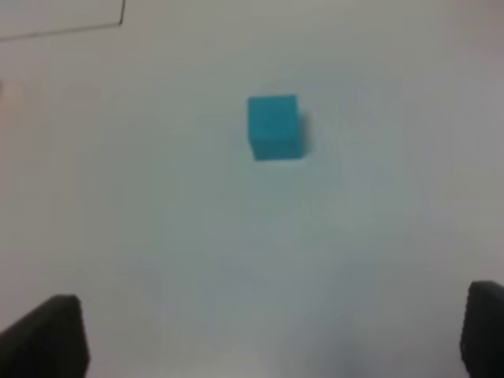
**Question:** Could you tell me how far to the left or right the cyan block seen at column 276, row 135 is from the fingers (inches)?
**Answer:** right: 0.6 inches

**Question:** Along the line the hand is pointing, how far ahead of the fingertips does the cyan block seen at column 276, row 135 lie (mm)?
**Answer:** around 225 millimeters

